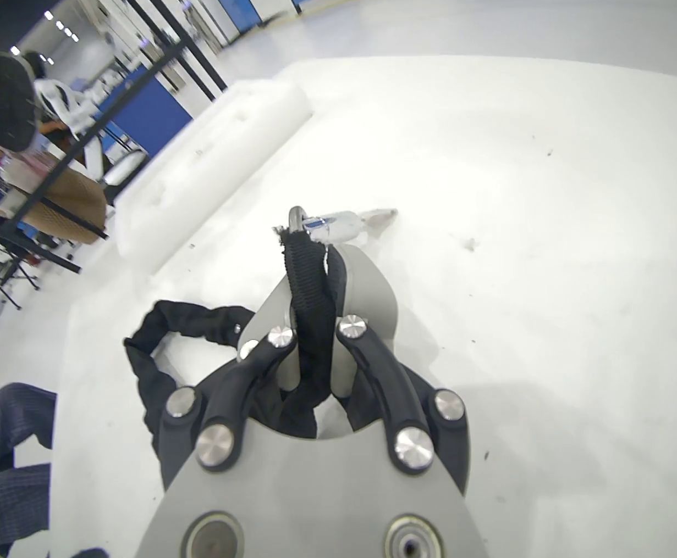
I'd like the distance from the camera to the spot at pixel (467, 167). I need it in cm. Approximately 18.3 centimetres.
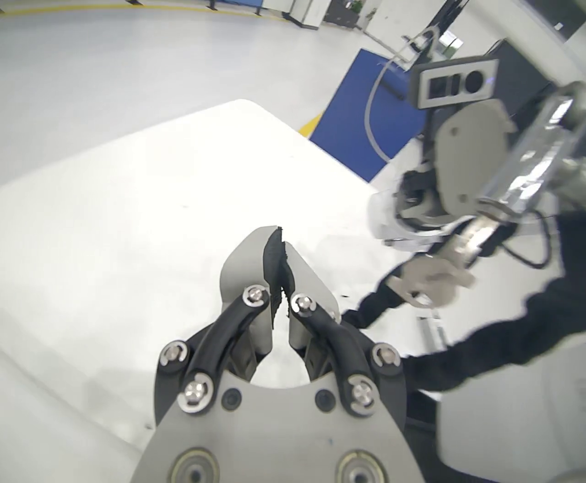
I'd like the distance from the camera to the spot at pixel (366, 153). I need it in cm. Approximately 106.3 centimetres.
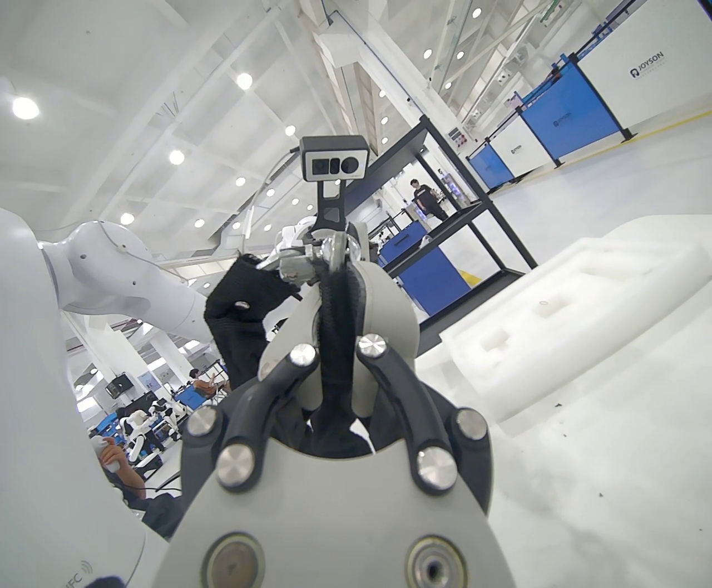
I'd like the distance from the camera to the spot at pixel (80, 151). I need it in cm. Approximately 308.8 centimetres.
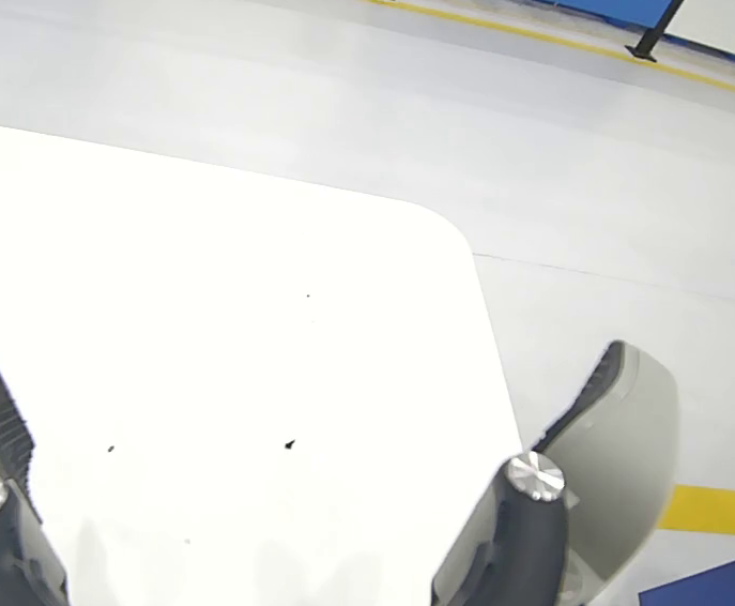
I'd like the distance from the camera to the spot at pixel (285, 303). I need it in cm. Approximately 33.6 centimetres.
